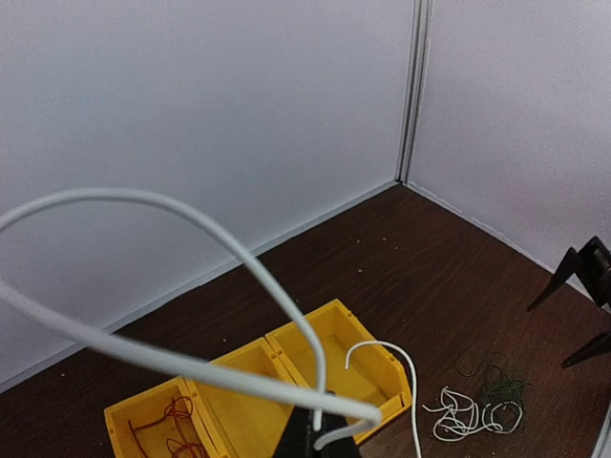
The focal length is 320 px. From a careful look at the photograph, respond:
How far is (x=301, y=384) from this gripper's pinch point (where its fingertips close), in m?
0.288

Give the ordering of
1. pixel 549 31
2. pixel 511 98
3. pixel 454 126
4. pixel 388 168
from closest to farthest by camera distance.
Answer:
pixel 549 31 → pixel 511 98 → pixel 454 126 → pixel 388 168

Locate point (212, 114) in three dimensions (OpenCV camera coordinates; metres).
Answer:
(-0.161, -0.195, 0.467)

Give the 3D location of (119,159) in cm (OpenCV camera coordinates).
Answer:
(-28.3, -11.4, 40.2)

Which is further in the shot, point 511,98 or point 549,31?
point 511,98

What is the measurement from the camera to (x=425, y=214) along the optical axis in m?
0.755

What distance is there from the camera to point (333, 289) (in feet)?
1.892

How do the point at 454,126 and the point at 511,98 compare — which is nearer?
the point at 511,98

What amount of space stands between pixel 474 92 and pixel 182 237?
2.279 ft

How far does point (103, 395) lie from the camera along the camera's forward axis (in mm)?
394

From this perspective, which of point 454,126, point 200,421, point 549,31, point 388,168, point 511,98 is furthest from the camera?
point 388,168

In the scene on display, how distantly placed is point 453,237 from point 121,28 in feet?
2.414

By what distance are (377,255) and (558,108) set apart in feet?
1.645

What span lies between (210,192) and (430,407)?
19.46 inches

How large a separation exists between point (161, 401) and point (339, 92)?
0.626 m

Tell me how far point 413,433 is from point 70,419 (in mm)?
521

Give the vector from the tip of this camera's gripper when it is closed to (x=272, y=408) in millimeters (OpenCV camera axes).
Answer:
(-58, 184, 308)

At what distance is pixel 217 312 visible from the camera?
0.535 metres

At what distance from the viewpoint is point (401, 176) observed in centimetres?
89.6

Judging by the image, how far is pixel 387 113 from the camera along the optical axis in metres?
0.741

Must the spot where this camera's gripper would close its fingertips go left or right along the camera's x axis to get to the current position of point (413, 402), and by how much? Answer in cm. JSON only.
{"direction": "right", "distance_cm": 14.2}

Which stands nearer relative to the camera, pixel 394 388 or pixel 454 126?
pixel 394 388

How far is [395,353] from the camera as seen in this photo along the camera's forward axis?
47.1cm

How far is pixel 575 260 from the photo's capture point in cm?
24.1

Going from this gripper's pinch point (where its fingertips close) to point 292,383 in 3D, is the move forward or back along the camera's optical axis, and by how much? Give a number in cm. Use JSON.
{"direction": "forward", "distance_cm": 26.3}

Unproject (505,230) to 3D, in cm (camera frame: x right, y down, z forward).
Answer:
(48.4, -2.0, 71.5)

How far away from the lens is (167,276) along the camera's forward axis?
55.5 cm
